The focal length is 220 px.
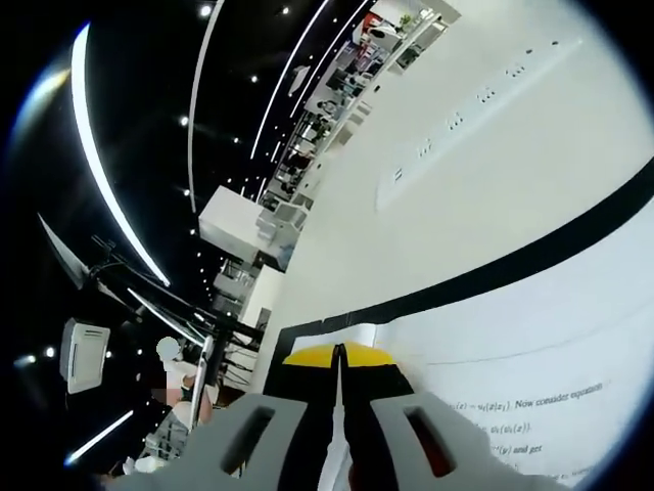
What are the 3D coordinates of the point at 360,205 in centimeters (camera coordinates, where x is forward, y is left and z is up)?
(26.8, -3.1, 5.7)

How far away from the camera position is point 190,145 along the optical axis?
8.255ft

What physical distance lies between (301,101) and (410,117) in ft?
19.054

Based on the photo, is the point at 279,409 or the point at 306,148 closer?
the point at 279,409

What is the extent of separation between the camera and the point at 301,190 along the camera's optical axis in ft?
9.470

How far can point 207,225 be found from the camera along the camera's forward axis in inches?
157.79

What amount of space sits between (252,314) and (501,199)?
73.09 inches

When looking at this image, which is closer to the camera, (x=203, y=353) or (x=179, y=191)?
(x=203, y=353)

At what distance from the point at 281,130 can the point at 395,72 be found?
4.108 m

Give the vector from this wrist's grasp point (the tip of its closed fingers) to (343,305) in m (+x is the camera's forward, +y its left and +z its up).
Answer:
(0.058, -0.003, 0.014)

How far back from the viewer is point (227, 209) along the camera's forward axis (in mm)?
4210

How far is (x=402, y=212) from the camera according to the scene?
0.166m

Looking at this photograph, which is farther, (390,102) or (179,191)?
(179,191)

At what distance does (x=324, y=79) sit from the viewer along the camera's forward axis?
4.070 metres

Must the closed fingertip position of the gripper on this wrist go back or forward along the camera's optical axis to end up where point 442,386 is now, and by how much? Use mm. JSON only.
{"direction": "back", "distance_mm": 65}

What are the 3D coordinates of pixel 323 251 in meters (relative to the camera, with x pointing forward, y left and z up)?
(0.327, 0.018, -0.001)

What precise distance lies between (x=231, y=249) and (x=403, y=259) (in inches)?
192.17

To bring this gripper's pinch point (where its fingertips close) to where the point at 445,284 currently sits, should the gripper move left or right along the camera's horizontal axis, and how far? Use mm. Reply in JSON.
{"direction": "right", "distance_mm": 49}

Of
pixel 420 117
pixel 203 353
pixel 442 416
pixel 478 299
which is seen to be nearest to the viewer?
pixel 442 416

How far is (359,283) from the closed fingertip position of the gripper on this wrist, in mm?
64

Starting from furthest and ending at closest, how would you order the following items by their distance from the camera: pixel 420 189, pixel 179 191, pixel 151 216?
pixel 179 191, pixel 151 216, pixel 420 189

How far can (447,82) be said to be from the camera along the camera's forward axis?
182 millimetres

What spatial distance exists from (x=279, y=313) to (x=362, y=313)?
315 millimetres

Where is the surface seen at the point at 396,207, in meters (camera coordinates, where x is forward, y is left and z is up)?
(0.177, -0.053, 0.037)

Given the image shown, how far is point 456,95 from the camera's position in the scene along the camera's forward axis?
0.496ft

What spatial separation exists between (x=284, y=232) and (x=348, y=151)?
3.243m

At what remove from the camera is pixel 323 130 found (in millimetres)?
4614
